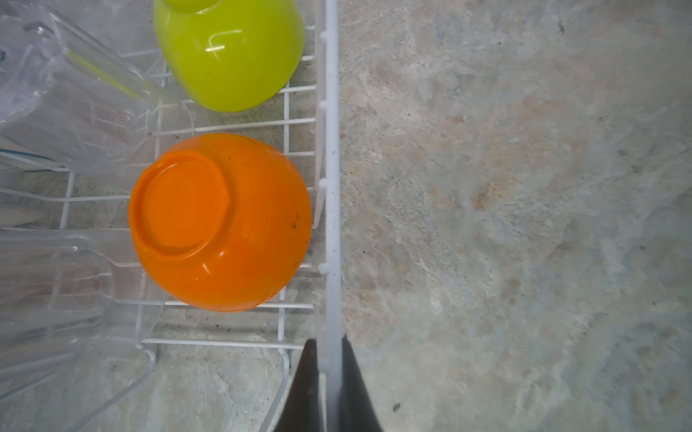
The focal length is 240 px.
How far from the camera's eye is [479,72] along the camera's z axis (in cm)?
19.5

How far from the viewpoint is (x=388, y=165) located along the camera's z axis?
19.4 centimetres

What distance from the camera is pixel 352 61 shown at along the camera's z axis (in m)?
0.214

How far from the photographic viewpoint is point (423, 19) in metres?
0.210

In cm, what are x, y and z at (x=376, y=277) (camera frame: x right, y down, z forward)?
(3.7, 4.3, 18.2)

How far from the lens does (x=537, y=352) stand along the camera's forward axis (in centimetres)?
15.9

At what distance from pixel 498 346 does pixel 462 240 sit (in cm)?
6.9

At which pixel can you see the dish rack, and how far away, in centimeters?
(332, 187), 7.7 centimeters

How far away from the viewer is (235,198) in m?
0.124

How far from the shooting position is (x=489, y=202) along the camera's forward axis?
17.8 centimetres

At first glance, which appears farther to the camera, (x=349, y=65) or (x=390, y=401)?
(x=349, y=65)

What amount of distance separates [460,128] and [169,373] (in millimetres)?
295

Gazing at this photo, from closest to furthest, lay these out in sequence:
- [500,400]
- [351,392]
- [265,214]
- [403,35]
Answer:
[351,392]
[265,214]
[500,400]
[403,35]

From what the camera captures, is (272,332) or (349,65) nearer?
(272,332)

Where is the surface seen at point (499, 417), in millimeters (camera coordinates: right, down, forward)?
(112, 122, 157)

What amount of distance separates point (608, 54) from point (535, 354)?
213mm

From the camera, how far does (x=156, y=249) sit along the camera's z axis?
4.81 inches

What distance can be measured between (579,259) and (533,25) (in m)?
0.175
